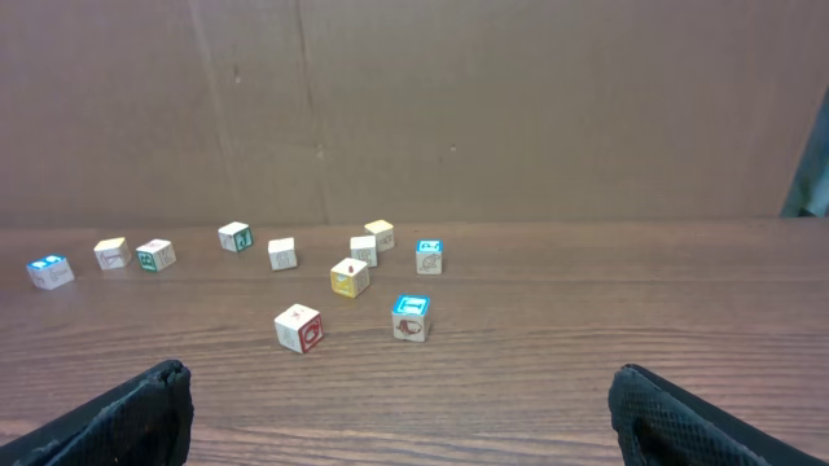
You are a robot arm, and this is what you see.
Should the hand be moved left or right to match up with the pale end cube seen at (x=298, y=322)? left
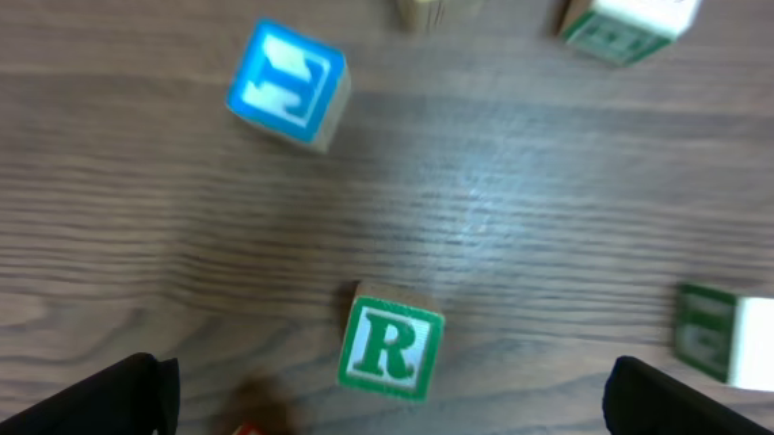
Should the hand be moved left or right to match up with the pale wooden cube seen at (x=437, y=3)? right
